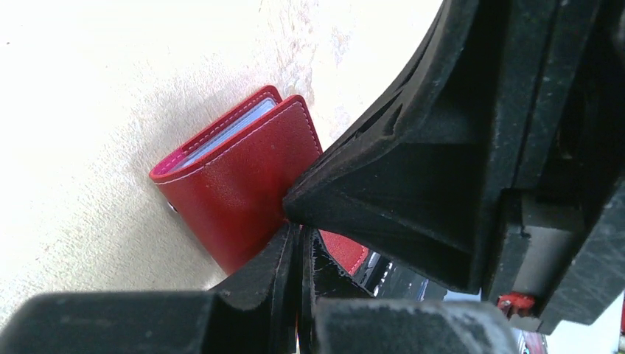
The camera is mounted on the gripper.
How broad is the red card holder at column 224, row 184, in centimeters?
5.0
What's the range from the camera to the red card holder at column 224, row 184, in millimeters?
131
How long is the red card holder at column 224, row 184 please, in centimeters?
7.1
